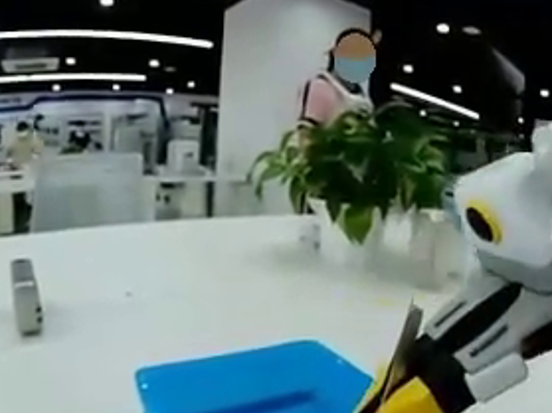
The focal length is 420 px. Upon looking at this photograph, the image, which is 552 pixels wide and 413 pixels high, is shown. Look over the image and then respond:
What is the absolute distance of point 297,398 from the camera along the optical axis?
1.136 ft

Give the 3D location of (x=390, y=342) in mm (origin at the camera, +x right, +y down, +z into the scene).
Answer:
(146, 166, 489)

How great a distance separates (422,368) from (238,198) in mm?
3249

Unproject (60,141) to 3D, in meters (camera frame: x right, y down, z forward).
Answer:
(-2.558, -0.884, 4.537)

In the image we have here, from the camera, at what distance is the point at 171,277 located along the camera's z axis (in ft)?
2.233

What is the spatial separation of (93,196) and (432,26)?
12.027 feet

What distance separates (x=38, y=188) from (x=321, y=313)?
4.406 feet

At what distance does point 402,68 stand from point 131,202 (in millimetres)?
3620

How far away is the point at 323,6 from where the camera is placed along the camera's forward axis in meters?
3.258

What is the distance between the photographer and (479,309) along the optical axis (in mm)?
223

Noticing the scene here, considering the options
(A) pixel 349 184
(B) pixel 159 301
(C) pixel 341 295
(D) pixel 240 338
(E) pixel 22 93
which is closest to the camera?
(D) pixel 240 338

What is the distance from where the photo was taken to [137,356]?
1.331ft

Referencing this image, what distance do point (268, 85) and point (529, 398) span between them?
10.270ft

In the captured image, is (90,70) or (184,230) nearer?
(184,230)

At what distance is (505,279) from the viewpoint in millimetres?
225

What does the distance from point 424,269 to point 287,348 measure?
0.459 m

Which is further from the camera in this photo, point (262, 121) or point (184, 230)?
point (262, 121)

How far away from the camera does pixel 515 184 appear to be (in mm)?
192

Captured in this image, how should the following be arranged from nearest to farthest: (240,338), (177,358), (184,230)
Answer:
(177,358) → (240,338) → (184,230)

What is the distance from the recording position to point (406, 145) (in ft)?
2.445

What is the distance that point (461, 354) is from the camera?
198 millimetres

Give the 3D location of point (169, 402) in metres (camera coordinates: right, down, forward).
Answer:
(-0.083, 0.152, 0.293)

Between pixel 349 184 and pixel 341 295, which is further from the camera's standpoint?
pixel 349 184
